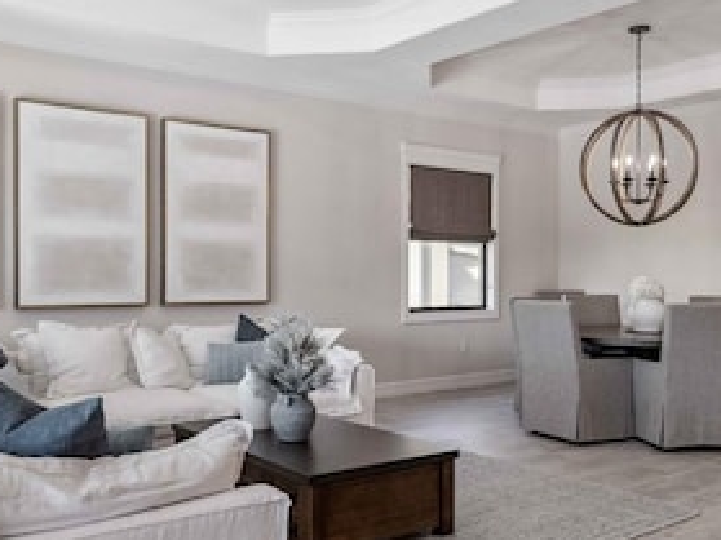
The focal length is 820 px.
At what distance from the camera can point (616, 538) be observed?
3655 millimetres

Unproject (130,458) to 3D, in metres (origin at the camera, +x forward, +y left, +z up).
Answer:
(2.23, 0.64, -0.52)

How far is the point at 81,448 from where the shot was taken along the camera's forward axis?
7.34ft

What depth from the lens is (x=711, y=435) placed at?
5.43m

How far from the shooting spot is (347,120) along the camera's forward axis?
24.3 ft

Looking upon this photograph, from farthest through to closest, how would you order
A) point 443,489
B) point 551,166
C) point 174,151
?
point 551,166 → point 174,151 → point 443,489

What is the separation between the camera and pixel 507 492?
4367 mm

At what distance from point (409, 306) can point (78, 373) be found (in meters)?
3.75

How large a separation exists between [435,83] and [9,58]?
3.56 m

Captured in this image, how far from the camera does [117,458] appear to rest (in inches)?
88.0

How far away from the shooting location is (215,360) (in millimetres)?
5426

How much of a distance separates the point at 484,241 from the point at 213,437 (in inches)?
254

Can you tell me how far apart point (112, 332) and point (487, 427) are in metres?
2.83

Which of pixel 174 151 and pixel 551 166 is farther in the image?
pixel 551 166

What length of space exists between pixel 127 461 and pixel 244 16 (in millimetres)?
4384

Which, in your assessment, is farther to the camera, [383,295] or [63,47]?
[383,295]

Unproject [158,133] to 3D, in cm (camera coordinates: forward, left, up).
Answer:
(619, 153, 103)

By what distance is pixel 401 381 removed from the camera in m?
7.80

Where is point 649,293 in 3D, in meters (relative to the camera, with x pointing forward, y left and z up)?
(6.43, -2.23, -0.19)

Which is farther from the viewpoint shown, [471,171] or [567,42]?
[471,171]

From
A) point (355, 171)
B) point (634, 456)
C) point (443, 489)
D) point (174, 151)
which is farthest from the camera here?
point (355, 171)

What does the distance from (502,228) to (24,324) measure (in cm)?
501

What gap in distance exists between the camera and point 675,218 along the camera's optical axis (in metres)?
8.43
